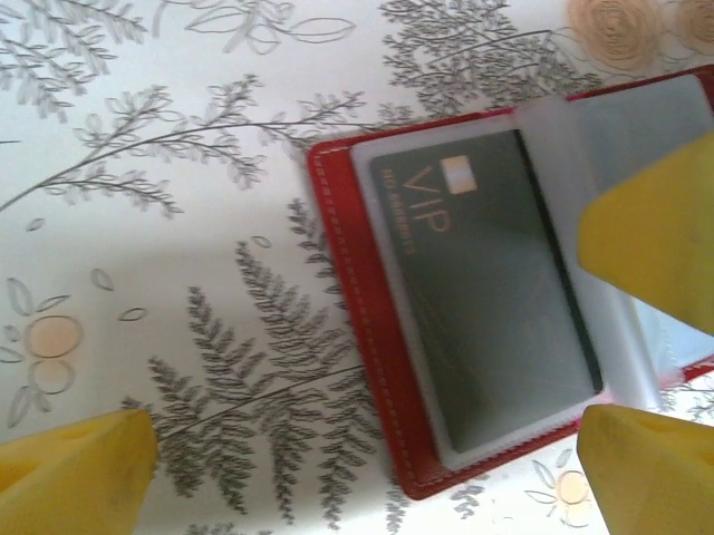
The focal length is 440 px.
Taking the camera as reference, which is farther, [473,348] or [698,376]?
[698,376]

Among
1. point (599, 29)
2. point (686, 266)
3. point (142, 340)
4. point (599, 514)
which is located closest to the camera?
point (686, 266)

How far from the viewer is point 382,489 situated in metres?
0.123

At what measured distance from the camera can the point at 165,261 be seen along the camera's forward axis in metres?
0.119

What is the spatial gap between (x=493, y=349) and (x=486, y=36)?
10.6 cm

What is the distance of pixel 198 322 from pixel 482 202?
3.48 inches

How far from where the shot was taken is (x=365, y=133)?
5.29 inches

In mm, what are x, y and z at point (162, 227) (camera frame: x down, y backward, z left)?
(-11, -119, 55)

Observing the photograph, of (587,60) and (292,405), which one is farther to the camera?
(587,60)

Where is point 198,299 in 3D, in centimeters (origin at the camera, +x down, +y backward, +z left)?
(0.9, -11.9, 4.5)

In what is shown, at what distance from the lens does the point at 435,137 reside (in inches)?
5.12

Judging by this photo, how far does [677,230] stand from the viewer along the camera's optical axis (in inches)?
2.94

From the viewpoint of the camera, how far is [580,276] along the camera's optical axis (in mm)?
129

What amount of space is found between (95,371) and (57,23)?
0.097 metres

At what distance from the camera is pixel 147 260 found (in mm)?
118

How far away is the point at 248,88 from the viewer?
129 mm

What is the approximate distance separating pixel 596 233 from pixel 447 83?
2.95 inches

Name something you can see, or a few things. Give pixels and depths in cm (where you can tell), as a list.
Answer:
- red card holder (349, 302): 12.1 cm
- clear sleeve (546, 112)
- flowered counter (167, 166): 12.2 cm
